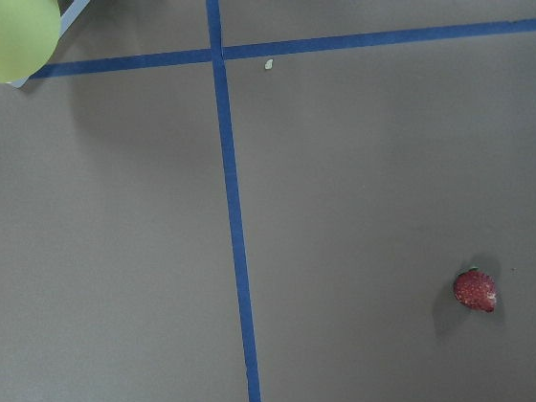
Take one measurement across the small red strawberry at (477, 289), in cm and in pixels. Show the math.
Actual size ≈ 2.9 cm
Edges: (467, 306), (487, 275)
Apparent size = √((487 - 467)² + (306 - 275)²) = 37 px
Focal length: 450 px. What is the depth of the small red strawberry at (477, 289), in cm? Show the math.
Depth = focal length · actual size / apparent size = 450 · 2.9 / 37 = 35.3 cm
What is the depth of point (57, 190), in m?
0.35
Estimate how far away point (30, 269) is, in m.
0.35
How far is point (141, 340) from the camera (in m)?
0.36
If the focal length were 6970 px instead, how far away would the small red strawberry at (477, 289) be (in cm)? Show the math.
Depth = focal length · actual size / apparent size = 6970 · 2.9 / 37 = 546.3 cm
